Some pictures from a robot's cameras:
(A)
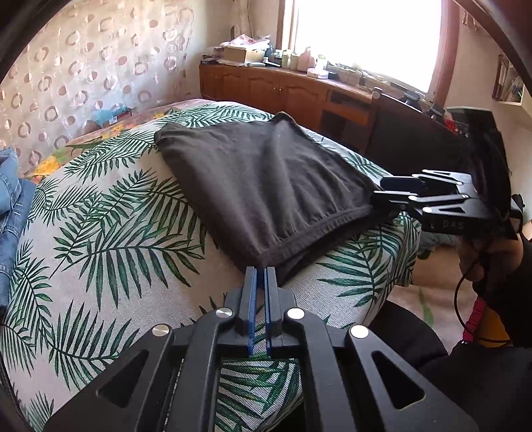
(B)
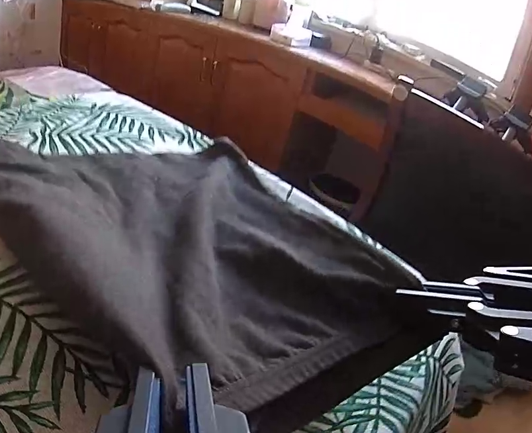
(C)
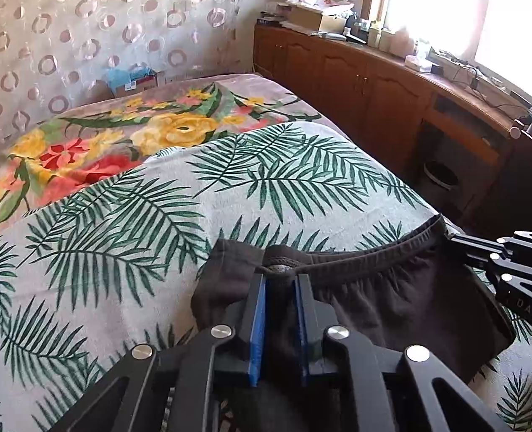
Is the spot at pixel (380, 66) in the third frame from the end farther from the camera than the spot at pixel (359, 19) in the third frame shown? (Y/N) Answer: N.
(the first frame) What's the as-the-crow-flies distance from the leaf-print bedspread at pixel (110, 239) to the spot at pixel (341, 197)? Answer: Approximately 9.1 inches.
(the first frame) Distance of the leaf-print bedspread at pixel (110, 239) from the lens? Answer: Approximately 6.2 inches.
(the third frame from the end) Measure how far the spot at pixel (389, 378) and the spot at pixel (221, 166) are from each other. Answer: Approximately 8.6 inches.
